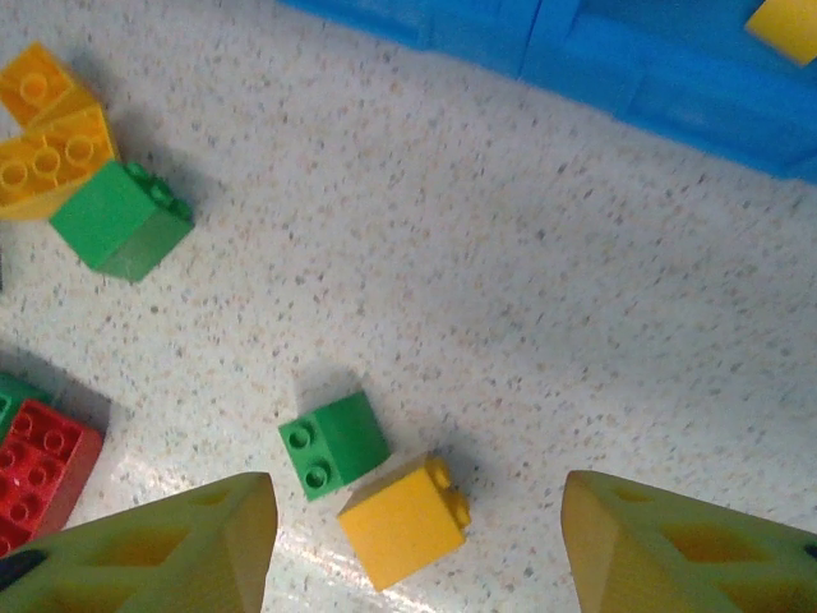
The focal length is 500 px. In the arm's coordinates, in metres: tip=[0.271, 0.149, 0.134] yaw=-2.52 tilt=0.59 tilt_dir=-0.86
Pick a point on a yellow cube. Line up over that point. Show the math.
Yellow cube: pixel (404, 520)
Spot straight below the gripper: (436, 429)
Gap right in the image ≈ -0.012 m
Gap up in the image ≈ -0.031 m
Image right, in the arm's axes = (cos(yaw), sin(yaw)) = (cos(-2.52), sin(-2.52)) = (-0.813, -0.582)
Image up, in the arm's axes = (-sin(yaw), cos(yaw)) = (0.582, -0.813)
Move = gap right × image right + gap up × image up = -0.012 × (-0.813, -0.582) + (-0.031) × (0.582, -0.813) = (-0.008, 0.032) m
Target = tip + move = (0.271, 0.149) + (-0.008, 0.032) = (0.263, 0.181) m
Distance to move = √((-0.008)² + 0.032²) = 0.033 m
Lined up before moving (within 0.02 m)? 0.033 ≥ 0.02, so no
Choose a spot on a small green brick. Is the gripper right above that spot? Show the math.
Small green brick: pixel (15, 390)
Spot straight below the gripper: (436, 429)
Gap right in the image ≈ -0.186 m
Gap up in the image ≈ 0.019 m
Image right, in the arm's axes = (cos(yaw), sin(yaw)) = (cos(-2.52), sin(-2.52)) = (-0.813, -0.582)
Image up, in the arm's axes = (-sin(yaw), cos(yaw)) = (0.582, -0.813)
Move = gap right × image right + gap up × image up = -0.186 × (-0.813, -0.582) + 0.019 × (0.582, -0.813) = (0.162, 0.093) m
Target = tip + move = (0.271, 0.149) + (0.162, 0.093) = (0.433, 0.242) m
Distance to move = √(0.162² + 0.093²) = 0.187 m
Lined up (within 0.02 m)? 0.187 ≥ 0.02, so no
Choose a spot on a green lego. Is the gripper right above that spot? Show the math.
Green lego: pixel (123, 222)
Spot straight below the gripper: (436, 429)
Gap right in the image ≈ -0.126 m
Gap up in the image ≈ 0.087 m
Image right, in the arm's axes = (cos(yaw), sin(yaw)) = (cos(-2.52), sin(-2.52)) = (-0.813, -0.582)
Image up, in the arm's axes = (-sin(yaw), cos(yaw)) = (0.582, -0.813)
Move = gap right × image right + gap up × image up = -0.126 × (-0.813, -0.582) + 0.087 × (0.582, -0.813) = (0.153, 0.003) m
Target = tip + move = (0.271, 0.149) + (0.153, 0.003) = (0.424, 0.152) m
Distance to move = √(0.153² + 0.003²) = 0.153 m
Lined up (within 0.02 m)? 0.153 ≥ 0.02, so no
